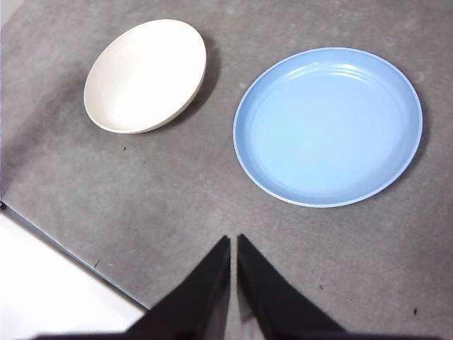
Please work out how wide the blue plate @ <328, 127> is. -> I'd say 198 millimetres.
